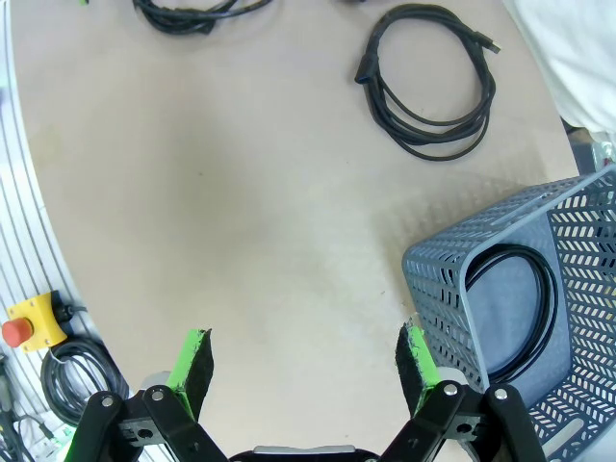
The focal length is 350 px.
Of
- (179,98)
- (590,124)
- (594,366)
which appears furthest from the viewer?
(590,124)

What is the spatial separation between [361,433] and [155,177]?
13.33 inches

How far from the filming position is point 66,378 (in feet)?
1.376

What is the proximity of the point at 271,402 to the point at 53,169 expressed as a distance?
32.7 centimetres

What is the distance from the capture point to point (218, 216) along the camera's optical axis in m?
0.308

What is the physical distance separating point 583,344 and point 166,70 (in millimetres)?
587

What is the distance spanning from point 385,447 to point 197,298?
0.875ft

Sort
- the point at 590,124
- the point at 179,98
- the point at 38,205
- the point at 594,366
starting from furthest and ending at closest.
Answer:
the point at 38,205
the point at 590,124
the point at 594,366
the point at 179,98

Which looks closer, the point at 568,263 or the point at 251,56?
the point at 251,56

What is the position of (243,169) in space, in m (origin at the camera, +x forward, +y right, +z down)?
(0.308, -0.059, -0.062)

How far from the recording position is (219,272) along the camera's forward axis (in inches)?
12.23

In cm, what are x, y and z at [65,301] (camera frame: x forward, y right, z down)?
(42.5, -36.2, 9.5)

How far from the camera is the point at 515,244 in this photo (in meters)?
0.335

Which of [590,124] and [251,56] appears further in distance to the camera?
[590,124]

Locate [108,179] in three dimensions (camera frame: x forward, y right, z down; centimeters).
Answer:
(29.2, -19.2, -5.6)

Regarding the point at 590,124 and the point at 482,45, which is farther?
the point at 590,124

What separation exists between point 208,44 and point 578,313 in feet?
1.730

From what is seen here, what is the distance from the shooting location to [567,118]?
356 mm

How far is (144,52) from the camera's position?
28.8cm

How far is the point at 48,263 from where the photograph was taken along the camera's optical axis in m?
0.419

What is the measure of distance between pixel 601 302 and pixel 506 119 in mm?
242

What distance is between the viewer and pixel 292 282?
0.319m

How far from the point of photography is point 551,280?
0.339 meters
